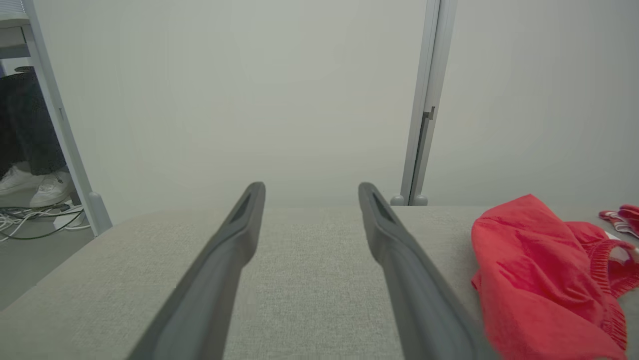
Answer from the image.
- How distant is pixel 424,199 from pixel 333,110?
A: 383 millimetres B: 92 millimetres C: 45 millimetres D: 188 millimetres
- A
- How distant is pixel 204,151 from pixel 61,221?
A: 603 millimetres B: 914 millimetres C: 399 millimetres
- B
- How distant is pixel 522,344 from pixel 450,264?
A: 246 millimetres B: 31 millimetres C: 124 millimetres D: 62 millimetres
- C
- Please tell me the depth of pixel 450,264 as seen from the camera.
A: 293 millimetres B: 1082 millimetres C: 563 millimetres D: 2078 millimetres
- A
- How much more remote from the camera is pixel 333,110 than pixel 522,344?
A: 220 millimetres B: 470 millimetres C: 103 millimetres
- B
- In this image, which is closer: pixel 572,107 or pixel 61,221?
A: pixel 572,107 B: pixel 61,221
- A
